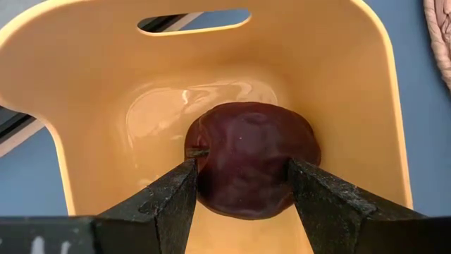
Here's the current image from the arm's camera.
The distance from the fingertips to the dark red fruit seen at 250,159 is 0.8 centimeters.
